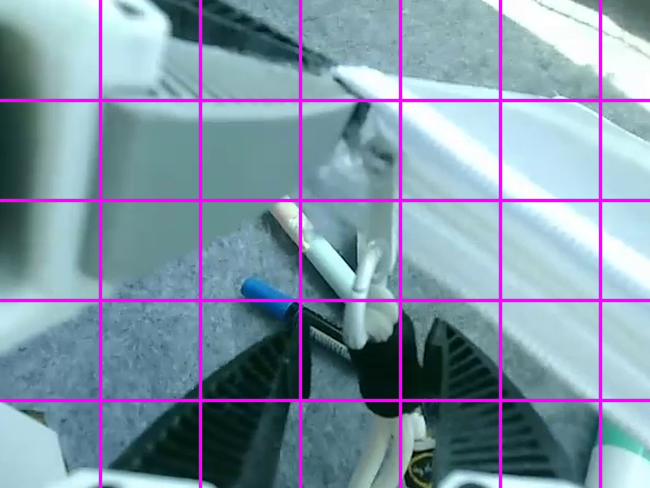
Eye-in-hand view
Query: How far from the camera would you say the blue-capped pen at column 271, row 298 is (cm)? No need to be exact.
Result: Around 22 centimetres.
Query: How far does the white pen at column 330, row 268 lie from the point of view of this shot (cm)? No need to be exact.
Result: Around 22 centimetres.
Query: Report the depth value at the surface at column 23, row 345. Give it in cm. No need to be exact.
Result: Around 22 centimetres.
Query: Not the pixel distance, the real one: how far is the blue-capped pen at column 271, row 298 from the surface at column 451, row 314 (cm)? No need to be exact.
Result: Around 8 centimetres.
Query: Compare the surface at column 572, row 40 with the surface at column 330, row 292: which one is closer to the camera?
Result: The surface at column 330, row 292.
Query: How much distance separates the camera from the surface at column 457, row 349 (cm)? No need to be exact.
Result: Around 12 centimetres.
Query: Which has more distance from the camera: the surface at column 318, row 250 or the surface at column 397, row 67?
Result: The surface at column 397, row 67.
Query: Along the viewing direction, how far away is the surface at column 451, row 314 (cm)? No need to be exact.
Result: Around 22 centimetres.
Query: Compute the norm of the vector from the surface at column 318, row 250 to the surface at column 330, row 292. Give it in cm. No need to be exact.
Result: Around 2 centimetres.
